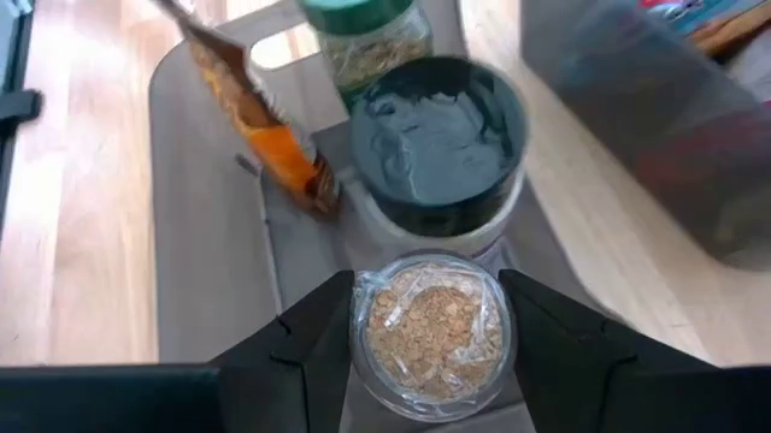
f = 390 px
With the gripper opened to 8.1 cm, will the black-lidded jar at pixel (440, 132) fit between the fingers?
Yep
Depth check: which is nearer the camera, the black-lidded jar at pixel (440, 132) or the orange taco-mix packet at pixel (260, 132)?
black-lidded jar
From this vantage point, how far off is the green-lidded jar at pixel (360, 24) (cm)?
13.0
